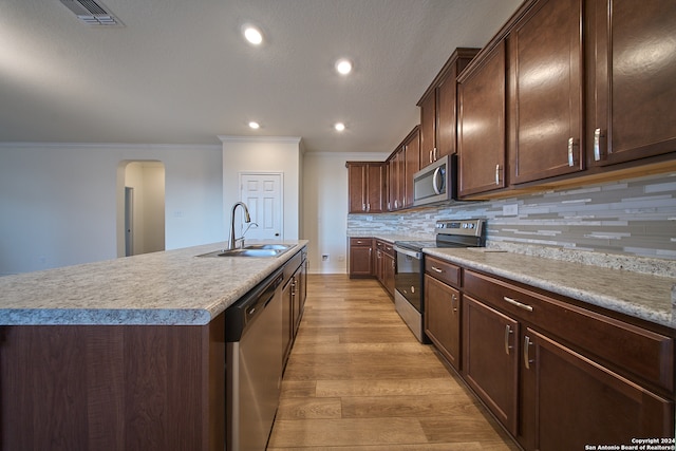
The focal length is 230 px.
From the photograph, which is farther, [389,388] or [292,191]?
[292,191]

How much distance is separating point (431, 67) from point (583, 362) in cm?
244

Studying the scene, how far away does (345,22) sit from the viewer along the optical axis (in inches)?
68.8

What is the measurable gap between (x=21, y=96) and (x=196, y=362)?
4.54 meters

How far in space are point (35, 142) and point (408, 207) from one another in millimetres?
6984

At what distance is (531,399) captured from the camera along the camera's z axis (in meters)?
0.96

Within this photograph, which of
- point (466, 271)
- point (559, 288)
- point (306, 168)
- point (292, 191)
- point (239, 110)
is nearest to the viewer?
point (559, 288)

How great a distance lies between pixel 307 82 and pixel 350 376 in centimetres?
277

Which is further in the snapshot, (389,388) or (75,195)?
(75,195)

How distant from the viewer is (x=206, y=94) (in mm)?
2721

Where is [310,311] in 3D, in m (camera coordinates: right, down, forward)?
(-0.35, 1.06, 2.84)

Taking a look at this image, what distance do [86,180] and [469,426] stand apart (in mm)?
6836

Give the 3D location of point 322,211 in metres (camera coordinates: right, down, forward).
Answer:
(-0.33, -0.30, 4.96)

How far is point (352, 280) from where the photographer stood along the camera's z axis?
4.39 metres

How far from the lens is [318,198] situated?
496 cm

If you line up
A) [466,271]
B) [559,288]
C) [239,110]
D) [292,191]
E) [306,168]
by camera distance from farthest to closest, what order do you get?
[306,168]
[292,191]
[239,110]
[466,271]
[559,288]

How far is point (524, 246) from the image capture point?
160cm

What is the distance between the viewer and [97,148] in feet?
14.8

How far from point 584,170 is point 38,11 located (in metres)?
3.60

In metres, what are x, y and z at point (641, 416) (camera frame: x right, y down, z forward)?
(0.82, 0.51, 0.62)

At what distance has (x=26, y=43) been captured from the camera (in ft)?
6.50

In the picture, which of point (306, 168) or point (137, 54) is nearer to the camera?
point (137, 54)

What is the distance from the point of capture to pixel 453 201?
209 centimetres
